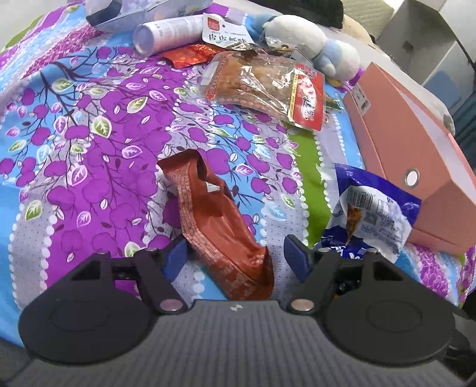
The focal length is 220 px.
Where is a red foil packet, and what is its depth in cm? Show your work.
Pixel: (238, 263)
Edges: (191, 244), (239, 212)
Size in the image = √((239 − 191)² + (244 − 212)²) = 58 px
Real size ≈ 3.7 cm
Distance from the camera = focal length × real size / size in the image = 220 × 3.7 / 58 = 14.0 cm
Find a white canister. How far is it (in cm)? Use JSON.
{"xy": [152, 38], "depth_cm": 26.1}
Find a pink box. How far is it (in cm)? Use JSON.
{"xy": [405, 147], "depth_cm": 22.6}
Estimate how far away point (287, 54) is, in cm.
34.6
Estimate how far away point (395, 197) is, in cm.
16.2
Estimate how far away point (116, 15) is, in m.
0.25
